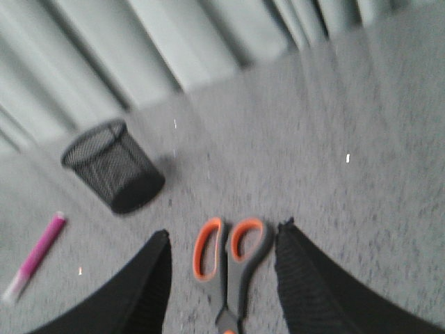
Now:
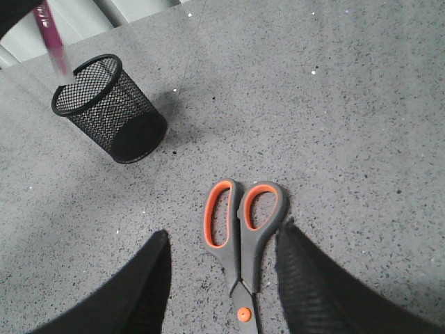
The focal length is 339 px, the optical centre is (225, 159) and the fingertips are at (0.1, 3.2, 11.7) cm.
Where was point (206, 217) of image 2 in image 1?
[195, 253]
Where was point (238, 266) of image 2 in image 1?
[224, 294]
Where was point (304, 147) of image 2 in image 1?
[288, 188]
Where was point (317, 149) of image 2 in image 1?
[299, 188]
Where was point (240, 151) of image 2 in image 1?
[230, 196]
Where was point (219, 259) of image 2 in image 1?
[206, 291]
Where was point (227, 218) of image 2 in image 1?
[215, 252]
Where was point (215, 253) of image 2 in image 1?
[203, 285]
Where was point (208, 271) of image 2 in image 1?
[195, 304]
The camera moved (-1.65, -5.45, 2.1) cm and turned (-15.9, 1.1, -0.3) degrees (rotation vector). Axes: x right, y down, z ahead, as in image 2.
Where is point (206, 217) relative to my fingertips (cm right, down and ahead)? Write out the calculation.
Match in image 1: (195, 253)
Lens distortion: small
Without the rotation = (195, 253) rotated by (15.9, -1.1, 0.3) degrees = (189, 157)
Parallax in y = 157 - 217 = -60 px
Pixels from centre = 157 - 159 = -2 px
Depth = (focal length * move down - pixels from centre * move ahead) / parallax = (339 * (-5.45) - (-2) * 2.1) / (-60) = (-1847.55 - (-4.2)) / (-60) = -1843.35 / (-60) = 30.7 cm
Right of the camera = (x - centre x) * depth / focal length = (206 - 225) * 30.7 / 339 = -1.7 cm
Down from the camera = (y - centre y) * depth / focal length = (217 - 159) * 30.7 / 339 = 5.3 cm
From the fingertips = (right, down, depth) - fingertips = (-1.7, 5.3, 30.7) - (0.1, 3.2, 11.7) = (-1.8, 2.1, 19.0) cm
If I closed now, would that point be between the fingertips? no
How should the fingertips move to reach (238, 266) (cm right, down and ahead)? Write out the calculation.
Match in image 1: (224, 294)
Lens distortion: small
Without the rotation = (224, 294) rotated by (15.9, -1.1, 0.3) degrees = (217, 194)
Parallax in y = 194 - 266 = -72 px
Pixels from centre = 194 - 159 = 35 px
Depth = (focal length * move down - pixels from centre * move ahead) / parallax = (339 * (-5.45) - 35 * 2.1) / (-72) = (-1847.55 - 73.5) / (-72) = -1921.05 / (-72) = 26.7 cm
Right of the camera = (x - centre x) * depth / focal length = (238 - 225) * 26.7 / 339 = 1.0 cm
Down from the camera = (y - centre y) * depth / focal length = (266 - 159) * 26.7 / 339 = 8.4 cm
From the fingertips = (right, down, depth) - fingertips = (1.0, 8.4, 26.7) - (0.1, 3.2, 11.7) = (0.9, 5.2, 15.0) cm
If I closed now, would that point be between the fingertips? no
